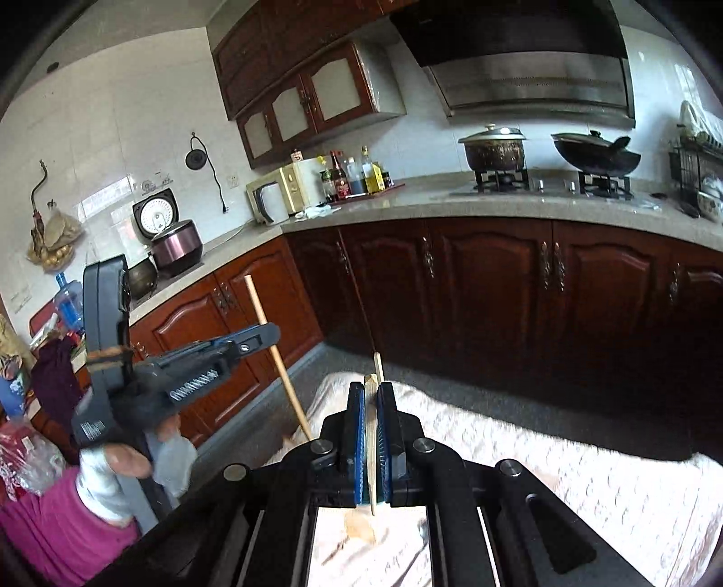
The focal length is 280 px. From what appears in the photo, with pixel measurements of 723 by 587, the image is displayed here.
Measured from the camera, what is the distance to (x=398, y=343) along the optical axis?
1.287 metres

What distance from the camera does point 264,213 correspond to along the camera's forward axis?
1345mm

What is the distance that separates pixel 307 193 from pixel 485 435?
1427 millimetres

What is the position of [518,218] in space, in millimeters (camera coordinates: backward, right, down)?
(-662, 438, -290)

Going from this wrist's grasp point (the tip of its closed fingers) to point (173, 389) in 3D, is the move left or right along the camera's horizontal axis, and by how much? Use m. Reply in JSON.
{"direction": "left", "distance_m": 0.107}

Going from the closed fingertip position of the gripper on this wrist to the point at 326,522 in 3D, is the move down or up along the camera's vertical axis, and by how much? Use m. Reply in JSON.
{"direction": "down", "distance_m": 0.282}

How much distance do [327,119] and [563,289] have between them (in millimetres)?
1265

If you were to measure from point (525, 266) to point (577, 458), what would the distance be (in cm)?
60.8

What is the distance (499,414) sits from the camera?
99.7cm

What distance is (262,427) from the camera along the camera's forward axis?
4.226ft

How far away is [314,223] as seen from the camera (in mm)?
1157

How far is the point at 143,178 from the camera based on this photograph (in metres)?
1.079

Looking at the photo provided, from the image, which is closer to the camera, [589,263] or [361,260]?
[589,263]

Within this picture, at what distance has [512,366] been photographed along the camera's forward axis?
3.111ft

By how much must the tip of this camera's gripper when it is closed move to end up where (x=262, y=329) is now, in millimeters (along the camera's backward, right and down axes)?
(-87, -83, -30)

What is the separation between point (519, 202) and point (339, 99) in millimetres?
981

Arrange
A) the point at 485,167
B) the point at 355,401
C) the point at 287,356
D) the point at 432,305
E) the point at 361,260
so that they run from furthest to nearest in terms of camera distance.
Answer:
the point at 287,356
the point at 361,260
the point at 432,305
the point at 485,167
the point at 355,401

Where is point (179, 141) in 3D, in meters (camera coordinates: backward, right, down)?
(-1.178, -1.147, -1.122)

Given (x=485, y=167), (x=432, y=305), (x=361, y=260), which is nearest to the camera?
(x=485, y=167)

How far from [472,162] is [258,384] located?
142.1cm

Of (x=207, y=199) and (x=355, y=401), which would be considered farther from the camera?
(x=207, y=199)

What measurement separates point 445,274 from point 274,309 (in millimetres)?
874

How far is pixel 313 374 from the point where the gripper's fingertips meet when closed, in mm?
1456

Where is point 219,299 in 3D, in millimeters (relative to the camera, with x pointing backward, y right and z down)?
(-1141, -651, -98)

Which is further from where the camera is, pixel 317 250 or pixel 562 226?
pixel 317 250

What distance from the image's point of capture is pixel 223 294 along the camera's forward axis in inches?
45.19

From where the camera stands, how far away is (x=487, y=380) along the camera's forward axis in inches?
42.17
